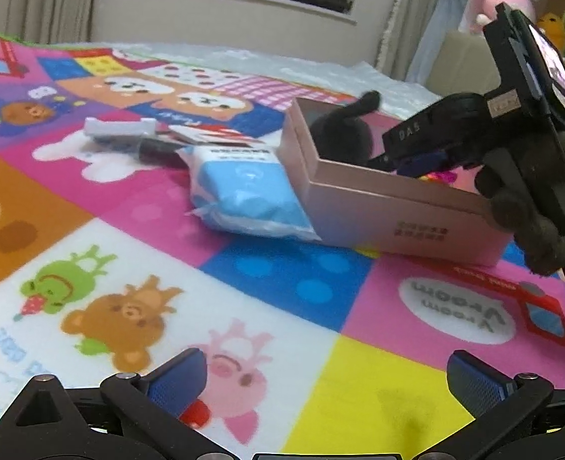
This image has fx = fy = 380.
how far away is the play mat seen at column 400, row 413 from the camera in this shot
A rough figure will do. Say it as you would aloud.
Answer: one hundred sixty-two millimetres
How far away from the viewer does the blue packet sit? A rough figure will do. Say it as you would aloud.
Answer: two hundred forty-six millimetres
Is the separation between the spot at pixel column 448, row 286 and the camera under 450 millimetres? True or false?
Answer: true
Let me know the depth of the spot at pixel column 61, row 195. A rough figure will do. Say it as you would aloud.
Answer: two hundred seventy-one millimetres
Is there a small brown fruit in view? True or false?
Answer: false
